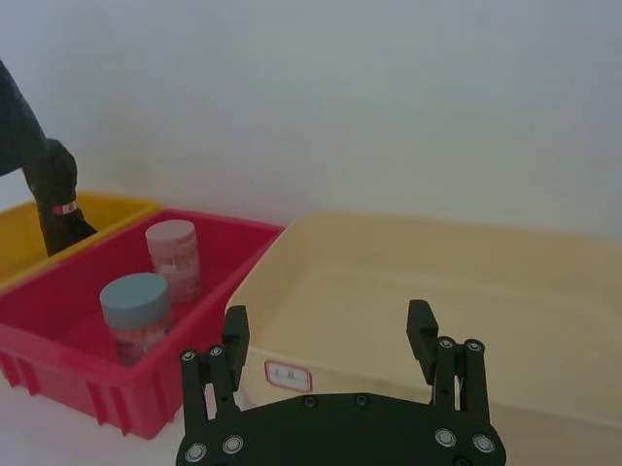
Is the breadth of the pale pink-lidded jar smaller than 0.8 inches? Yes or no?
No
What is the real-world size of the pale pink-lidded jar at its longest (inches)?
3.5 inches
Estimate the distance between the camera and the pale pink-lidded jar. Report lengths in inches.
14.9 inches
